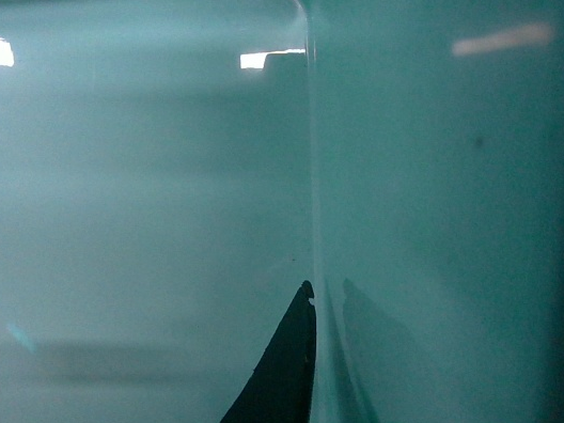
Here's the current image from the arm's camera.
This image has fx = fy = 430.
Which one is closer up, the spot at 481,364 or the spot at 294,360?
the spot at 481,364
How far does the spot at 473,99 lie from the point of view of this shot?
about 0.051 m
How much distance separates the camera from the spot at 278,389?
about 0.068 m
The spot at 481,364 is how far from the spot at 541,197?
about 0.022 m
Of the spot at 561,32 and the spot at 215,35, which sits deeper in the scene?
the spot at 215,35
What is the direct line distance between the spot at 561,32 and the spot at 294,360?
about 0.059 m
